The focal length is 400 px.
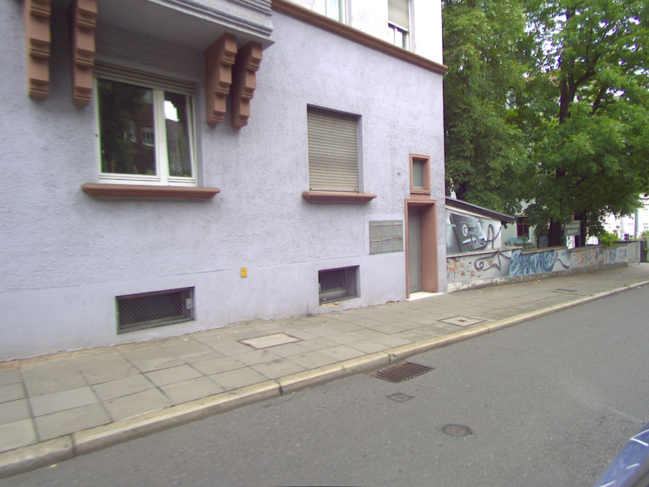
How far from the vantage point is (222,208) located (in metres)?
6.46

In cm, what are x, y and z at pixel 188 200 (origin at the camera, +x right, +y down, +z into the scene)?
(-207, -64, 612)

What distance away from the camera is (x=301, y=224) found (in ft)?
24.6

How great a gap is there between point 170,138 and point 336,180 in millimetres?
3270

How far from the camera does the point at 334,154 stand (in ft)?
27.0

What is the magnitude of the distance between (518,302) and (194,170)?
7.32m

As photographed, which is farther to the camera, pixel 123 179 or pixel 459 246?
pixel 459 246

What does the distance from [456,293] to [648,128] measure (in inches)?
411

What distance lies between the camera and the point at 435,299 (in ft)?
30.2

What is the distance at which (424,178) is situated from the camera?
10.1 metres

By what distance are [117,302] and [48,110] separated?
2.50 metres

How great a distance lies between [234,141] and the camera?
259 inches

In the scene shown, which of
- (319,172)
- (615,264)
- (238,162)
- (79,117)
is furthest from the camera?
(615,264)

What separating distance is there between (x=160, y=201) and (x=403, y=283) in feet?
19.0

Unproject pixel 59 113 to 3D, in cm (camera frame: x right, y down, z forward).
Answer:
(-333, -158, 500)

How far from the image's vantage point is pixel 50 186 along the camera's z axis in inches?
196

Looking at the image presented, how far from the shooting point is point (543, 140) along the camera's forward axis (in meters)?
15.8

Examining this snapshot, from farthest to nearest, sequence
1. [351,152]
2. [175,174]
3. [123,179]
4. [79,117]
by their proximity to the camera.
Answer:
[351,152] > [175,174] > [123,179] > [79,117]

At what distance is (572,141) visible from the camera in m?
14.5

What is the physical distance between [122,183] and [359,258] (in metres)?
4.82

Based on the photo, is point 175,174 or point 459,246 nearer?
point 175,174

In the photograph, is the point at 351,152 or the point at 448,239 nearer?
the point at 351,152

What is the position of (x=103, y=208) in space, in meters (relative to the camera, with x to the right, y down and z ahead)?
(-2.96, -0.45, 5.35)
